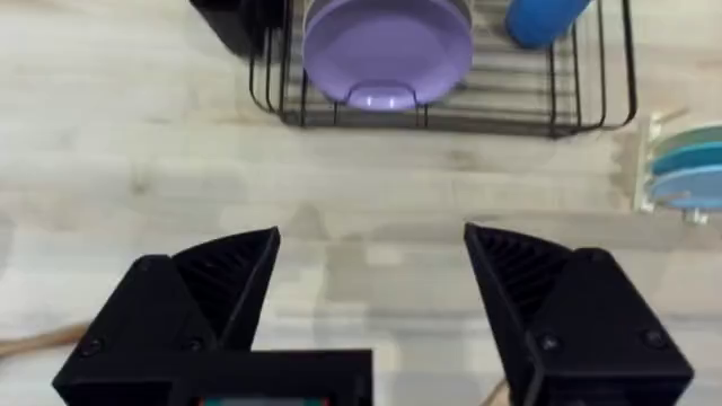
So how far away from us is the surface at (232, 106) in this picture?
Approximately 0.506 m.
Looking at this photo, what's the depth of the surface at (152, 84)?
The surface at (152, 84) sits about 0.504 m away.
Quick one: depth of the surface at (296, 170)?
0.499 m.
what's the real distance the surface at (399, 271) to the surface at (296, 170)
Just about 0.173 m.
From this vantage point, how far off is the surface at (531, 70)?
I'd say 0.538 m.
Does the surface at (382, 389) lie beyond 0.3 m of the camera? Return a boolean.
true
Camera-to-surface at (399, 271) range?
The camera is 0.489 m from the surface at (399, 271).
